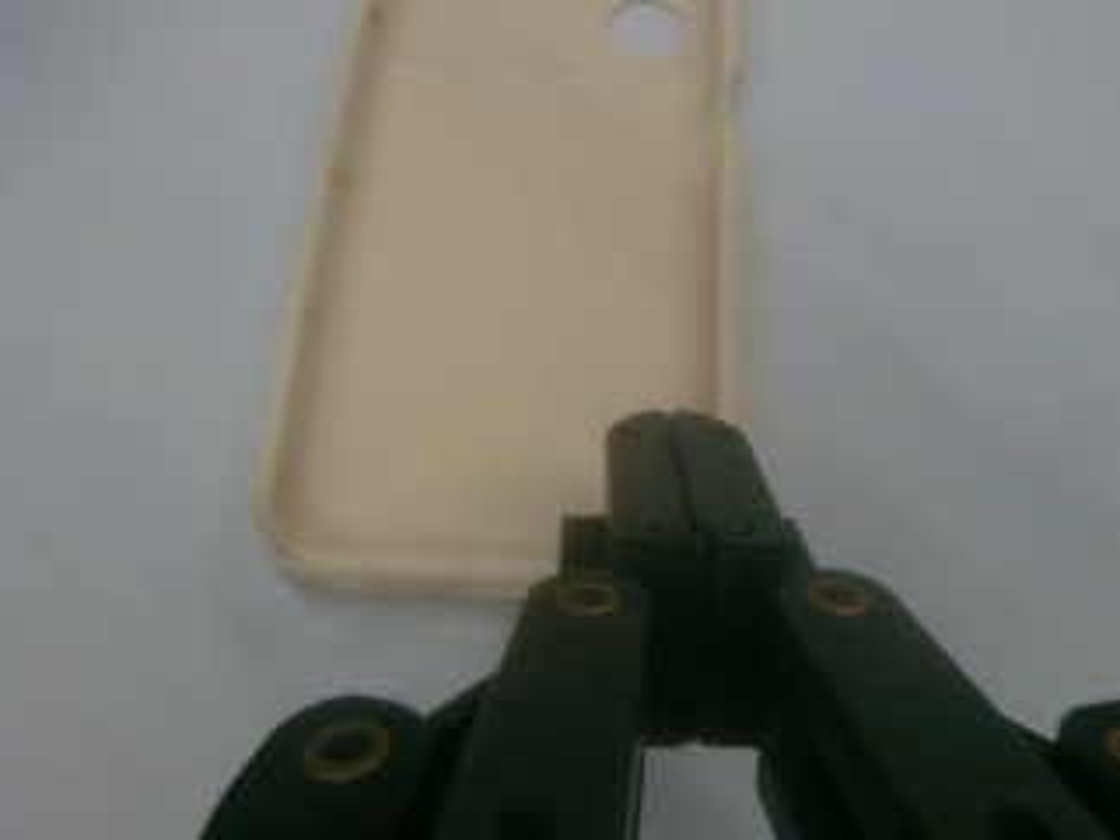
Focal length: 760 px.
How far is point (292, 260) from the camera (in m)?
0.154
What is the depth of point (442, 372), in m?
0.144
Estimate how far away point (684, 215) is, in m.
0.156
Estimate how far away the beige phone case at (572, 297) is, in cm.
14.9
